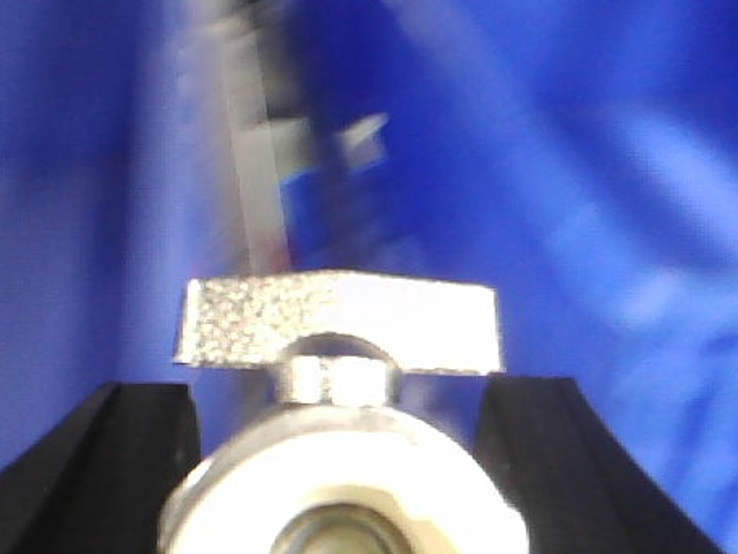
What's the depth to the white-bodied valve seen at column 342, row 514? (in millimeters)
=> 94 mm or so.
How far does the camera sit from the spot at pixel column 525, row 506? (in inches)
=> The camera is 3.5 in from the spot at pixel column 525, row 506.
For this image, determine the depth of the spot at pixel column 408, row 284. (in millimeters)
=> 111 mm.
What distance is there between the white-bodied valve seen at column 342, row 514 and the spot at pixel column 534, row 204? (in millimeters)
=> Roughly 221 mm in a straight line.
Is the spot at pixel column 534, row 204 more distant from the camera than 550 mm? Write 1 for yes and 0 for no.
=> 0
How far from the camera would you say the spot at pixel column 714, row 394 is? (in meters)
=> Somewhere near 0.283 m.
